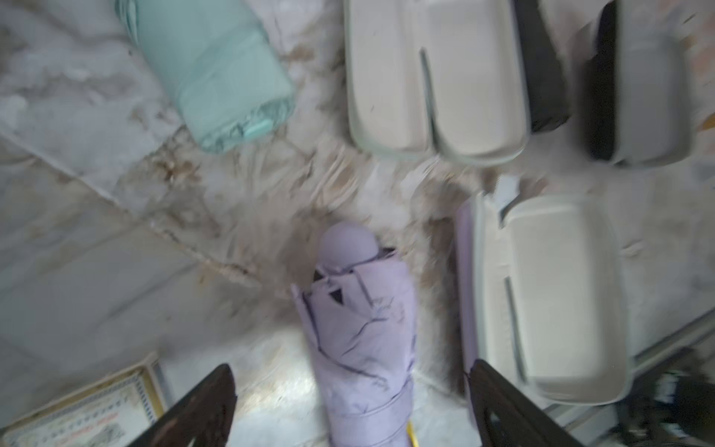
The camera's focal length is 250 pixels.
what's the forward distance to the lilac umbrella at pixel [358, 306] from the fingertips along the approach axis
about 59 mm
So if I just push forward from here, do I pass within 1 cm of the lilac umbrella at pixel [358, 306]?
no
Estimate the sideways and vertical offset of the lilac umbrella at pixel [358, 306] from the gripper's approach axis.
right: 3 mm, then down: 22 mm
